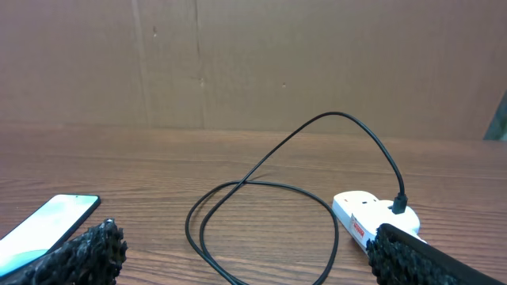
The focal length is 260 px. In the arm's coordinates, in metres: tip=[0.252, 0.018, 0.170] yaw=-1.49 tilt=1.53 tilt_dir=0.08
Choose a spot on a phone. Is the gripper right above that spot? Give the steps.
Phone: pixel (37, 237)
Going straight down, the gripper lands: below the picture
Gap right in the picture ≈ -0.270 m
Gap up in the picture ≈ 0.161 m
Picture right, in the arm's axes = (cos(yaw), sin(yaw)) = (cos(-1.49), sin(-1.49)) = (0.081, -0.997)
Picture up, in the arm's axes = (-sin(yaw), cos(yaw)) = (0.997, 0.081)
Move = gap right × picture right + gap up × picture up = -0.270 × (0.081, -0.997) + 0.161 × (0.997, 0.081) = (0.139, 0.282) m
Goal = tip + move = (0.252, 0.018) + (0.139, 0.282) = (0.391, 0.300) m
Length of the move = √(0.139² + 0.282²) = 0.314 m
Lined up (within 0.02 m)? 0.314 ≥ 0.02, so no
